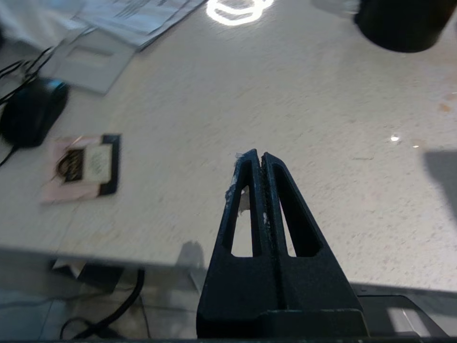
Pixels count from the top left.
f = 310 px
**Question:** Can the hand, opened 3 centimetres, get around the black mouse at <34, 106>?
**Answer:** No.

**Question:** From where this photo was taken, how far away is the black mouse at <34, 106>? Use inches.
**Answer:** About 15.6 inches.

